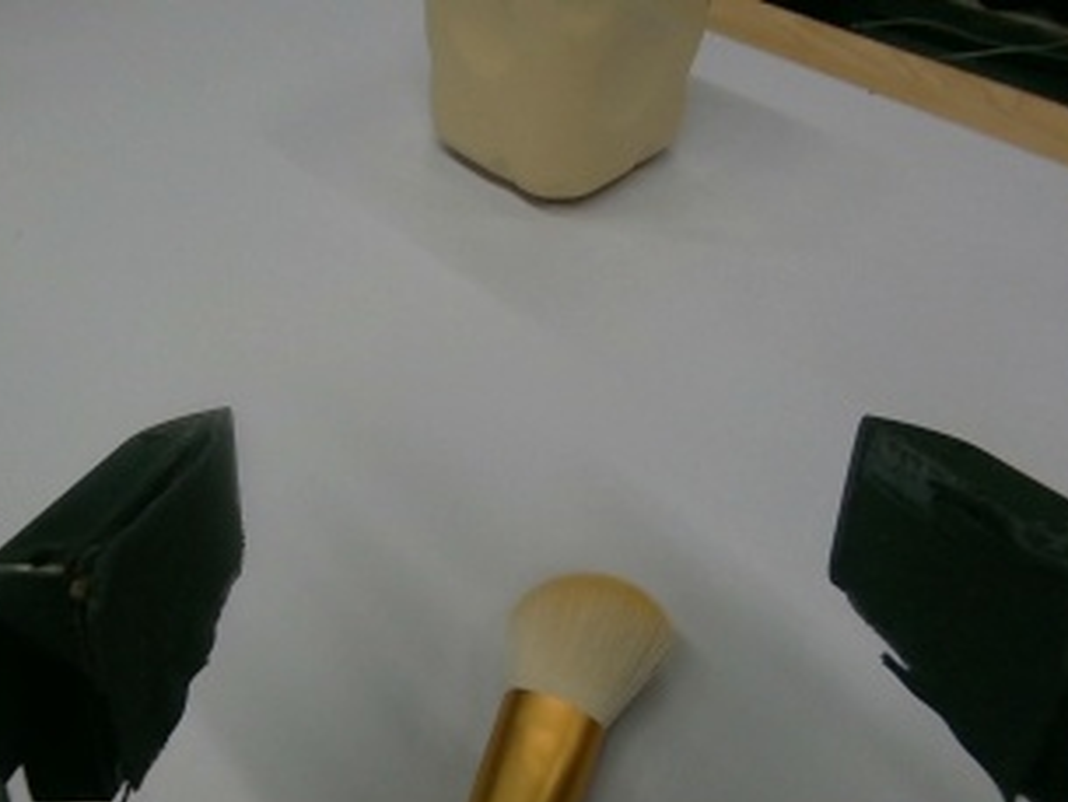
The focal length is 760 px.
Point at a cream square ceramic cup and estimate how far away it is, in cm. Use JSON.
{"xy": [558, 71], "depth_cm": 24.7}
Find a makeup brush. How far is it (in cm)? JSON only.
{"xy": [590, 625], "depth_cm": 16.4}
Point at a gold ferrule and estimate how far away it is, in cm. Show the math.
Pixel: (530, 782)
Endpoints: (485, 760), (585, 793)
Size in the image = sqrt((585 - 485)^2 + (793 - 760)^2) = 105 px
Actual size ≈ 2.1 cm
Depth = focal length * actual size / size in the image = 760 * 2.1 / 105 = 15.2 cm
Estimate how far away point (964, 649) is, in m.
0.072
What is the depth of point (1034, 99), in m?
0.380
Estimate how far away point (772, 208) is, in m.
0.292
